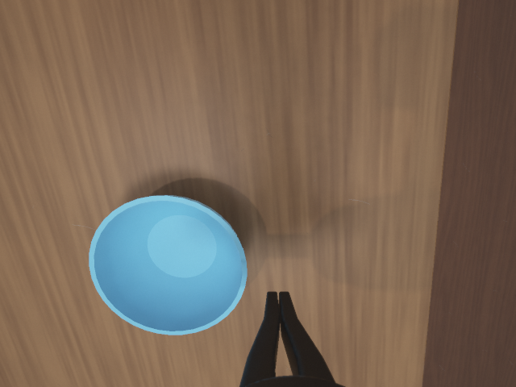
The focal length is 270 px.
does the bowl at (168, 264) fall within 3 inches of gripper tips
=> nope
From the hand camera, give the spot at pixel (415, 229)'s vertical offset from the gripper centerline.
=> up: 0.6 inches
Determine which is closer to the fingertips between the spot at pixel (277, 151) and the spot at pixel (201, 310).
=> the spot at pixel (201, 310)
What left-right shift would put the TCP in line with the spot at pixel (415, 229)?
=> right: 4.1 inches
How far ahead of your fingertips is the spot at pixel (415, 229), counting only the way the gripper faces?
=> about 2.4 inches
